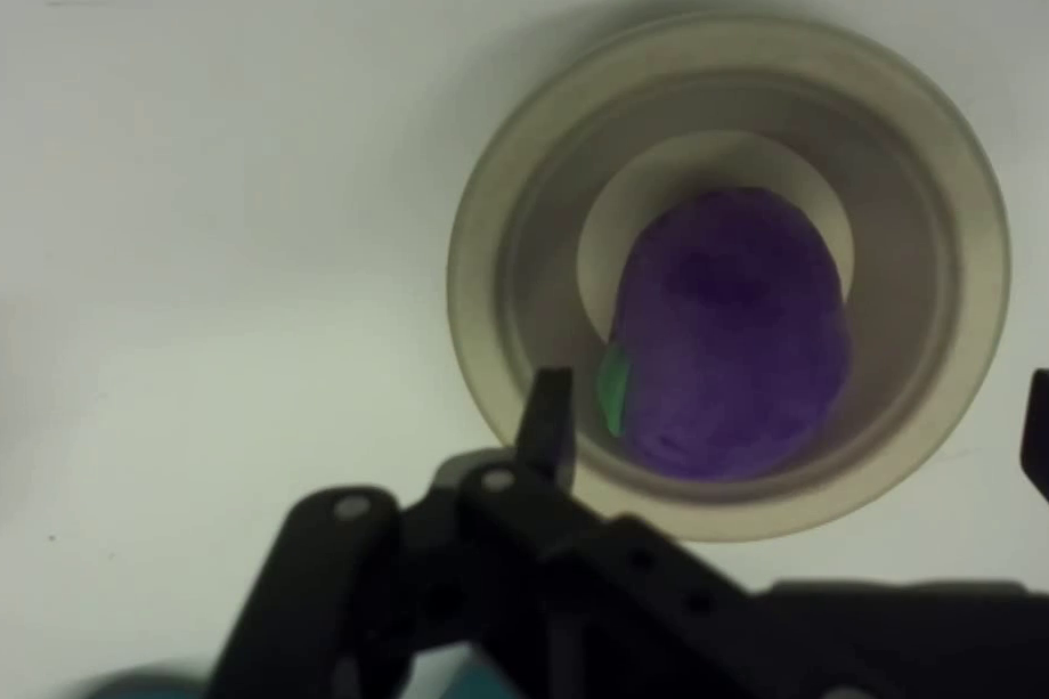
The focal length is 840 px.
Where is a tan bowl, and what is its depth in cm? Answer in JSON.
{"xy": [715, 102], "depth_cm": 24.5}
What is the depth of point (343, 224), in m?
0.266
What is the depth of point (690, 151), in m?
0.255
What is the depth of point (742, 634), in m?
0.080
